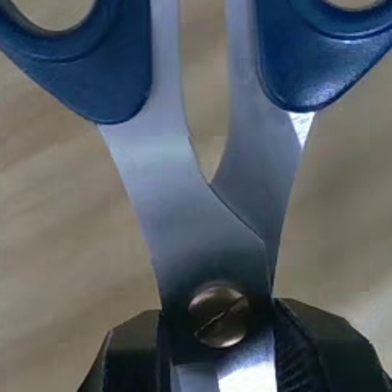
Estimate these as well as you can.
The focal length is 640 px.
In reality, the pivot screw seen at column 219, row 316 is 1 cm wide.
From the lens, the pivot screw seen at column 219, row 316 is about 10 cm away.
